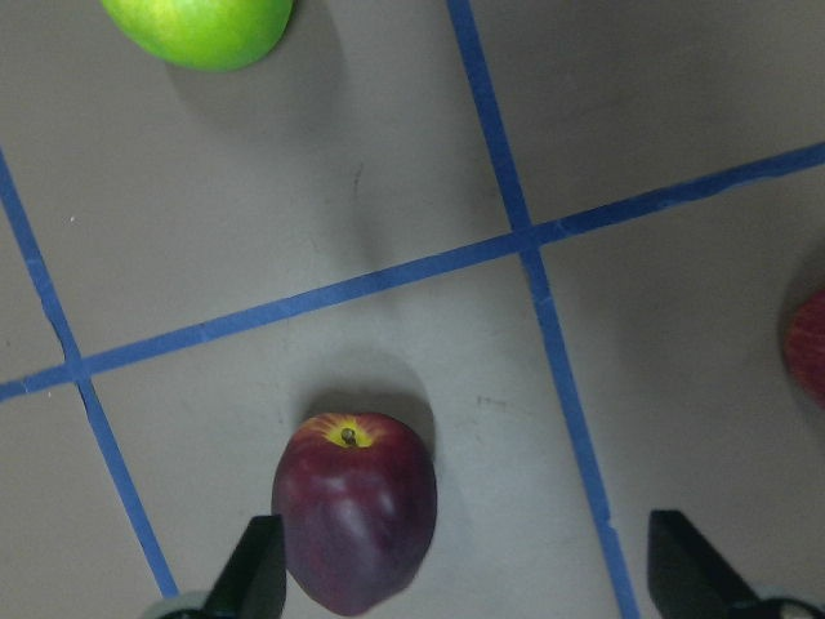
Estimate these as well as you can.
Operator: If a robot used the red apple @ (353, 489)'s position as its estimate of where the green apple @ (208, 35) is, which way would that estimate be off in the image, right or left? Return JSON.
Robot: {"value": "right"}
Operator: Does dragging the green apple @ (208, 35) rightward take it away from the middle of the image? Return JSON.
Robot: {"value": "no"}
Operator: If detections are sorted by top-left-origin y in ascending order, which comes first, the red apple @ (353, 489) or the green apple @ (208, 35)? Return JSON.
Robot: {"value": "the green apple"}
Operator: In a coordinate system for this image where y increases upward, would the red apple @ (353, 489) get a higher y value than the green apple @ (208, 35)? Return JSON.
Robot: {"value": "no"}
